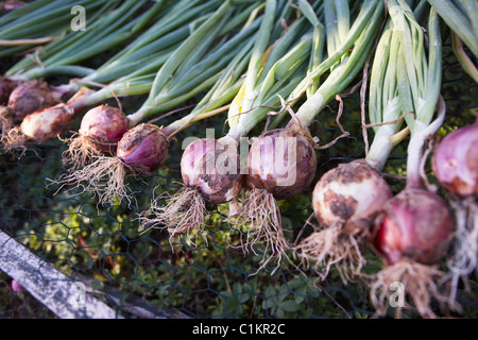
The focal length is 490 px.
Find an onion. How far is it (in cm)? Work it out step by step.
Position in the image: (273, 184)
Endpoints: (259, 269), (289, 129)
Size in the image = √((289 - 259)² + (269 - 129)²) = 143 px
Physical size ≈ 14.0 cm
Depth = focal length · physical size / size in the image = 490 · 14.0 / 143 = 48.0 cm
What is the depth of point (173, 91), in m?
0.633
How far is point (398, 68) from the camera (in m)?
0.514
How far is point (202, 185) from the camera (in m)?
0.496
